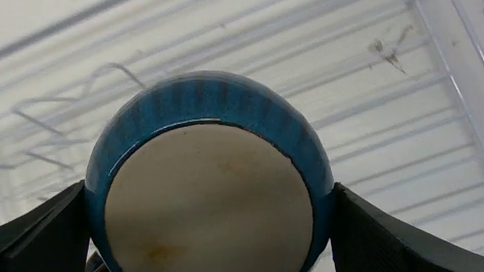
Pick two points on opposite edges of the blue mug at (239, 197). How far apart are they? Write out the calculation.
Physical size ~ 7.4 cm
Opposite edges: (86, 192), (332, 201)
Size in the image = sqrt((332 - 86)**2 + (201 - 192)**2) = 246 px
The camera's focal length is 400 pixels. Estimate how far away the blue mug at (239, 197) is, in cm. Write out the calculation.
Depth = focal length * physical size / size in the image = 400 * 7.4 / 246 = 12.0 cm
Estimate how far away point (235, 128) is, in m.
0.11
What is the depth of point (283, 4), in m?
0.32
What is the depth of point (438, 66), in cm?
29.5
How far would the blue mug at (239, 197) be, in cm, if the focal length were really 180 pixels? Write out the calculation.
Depth = focal length * physical size / size in the image = 180 * 7.4 / 246 = 5.4 cm
